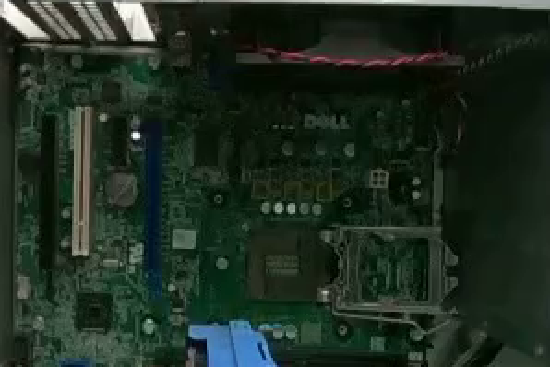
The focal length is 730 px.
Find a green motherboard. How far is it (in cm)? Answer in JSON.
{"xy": [218, 192], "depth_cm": 42.3}
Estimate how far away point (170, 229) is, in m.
0.425
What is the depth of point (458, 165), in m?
0.399
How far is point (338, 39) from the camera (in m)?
0.281
